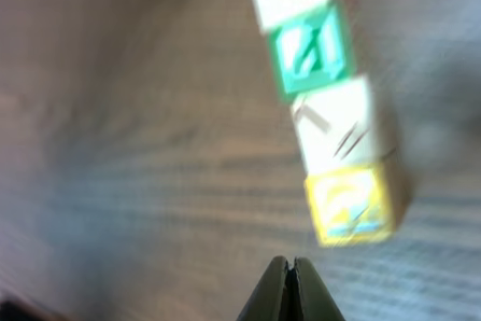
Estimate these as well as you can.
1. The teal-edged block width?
1.3 in
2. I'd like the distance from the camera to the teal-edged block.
5.1 in
